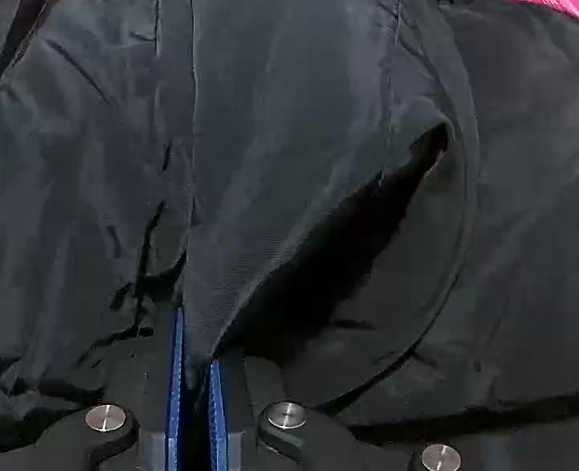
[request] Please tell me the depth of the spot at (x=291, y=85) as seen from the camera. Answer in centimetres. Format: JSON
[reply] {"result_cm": 12.6}
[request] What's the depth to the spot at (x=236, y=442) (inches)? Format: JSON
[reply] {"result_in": 3.1}
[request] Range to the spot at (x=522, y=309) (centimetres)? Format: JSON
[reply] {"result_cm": 12.0}
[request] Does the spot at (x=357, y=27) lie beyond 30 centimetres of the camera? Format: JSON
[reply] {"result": false}
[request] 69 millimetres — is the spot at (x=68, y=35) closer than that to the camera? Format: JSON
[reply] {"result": false}
